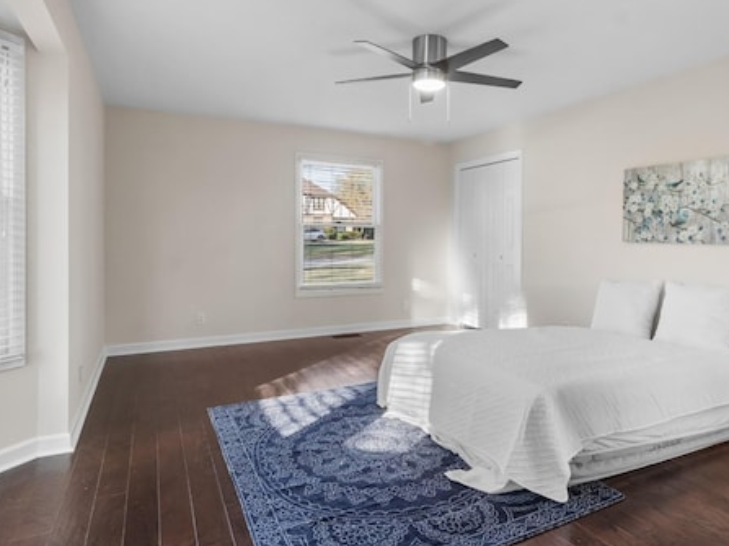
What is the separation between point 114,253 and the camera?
516 centimetres

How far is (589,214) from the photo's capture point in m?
4.41

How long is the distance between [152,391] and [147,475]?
1.49 metres

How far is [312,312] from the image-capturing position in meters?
5.99

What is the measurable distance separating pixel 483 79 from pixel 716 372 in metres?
2.33

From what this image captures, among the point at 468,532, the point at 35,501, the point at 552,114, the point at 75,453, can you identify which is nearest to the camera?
the point at 468,532

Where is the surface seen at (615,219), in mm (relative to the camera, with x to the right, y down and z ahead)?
(2275, -488, 4137)

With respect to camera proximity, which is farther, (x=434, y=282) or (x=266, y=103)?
(x=434, y=282)

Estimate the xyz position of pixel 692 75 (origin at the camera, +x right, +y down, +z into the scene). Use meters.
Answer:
(2.56, -1.54, 3.45)

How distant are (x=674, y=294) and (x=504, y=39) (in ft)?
7.42

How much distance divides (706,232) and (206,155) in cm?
485

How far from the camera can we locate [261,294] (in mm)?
5744

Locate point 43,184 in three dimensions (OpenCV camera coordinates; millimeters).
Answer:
(-1744, -492, 2807)

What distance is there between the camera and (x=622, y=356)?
2.89m

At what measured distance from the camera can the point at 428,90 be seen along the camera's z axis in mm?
3159

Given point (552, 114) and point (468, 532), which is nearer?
point (468, 532)

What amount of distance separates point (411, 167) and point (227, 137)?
2336 mm

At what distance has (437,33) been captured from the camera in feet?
9.83

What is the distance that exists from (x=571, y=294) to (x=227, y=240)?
12.3 feet

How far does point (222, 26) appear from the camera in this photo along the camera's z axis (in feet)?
10.2

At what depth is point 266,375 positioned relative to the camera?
14.3ft

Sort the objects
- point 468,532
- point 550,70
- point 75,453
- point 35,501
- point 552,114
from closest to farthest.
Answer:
point 468,532
point 35,501
point 75,453
point 550,70
point 552,114

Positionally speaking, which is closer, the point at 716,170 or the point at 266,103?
the point at 716,170
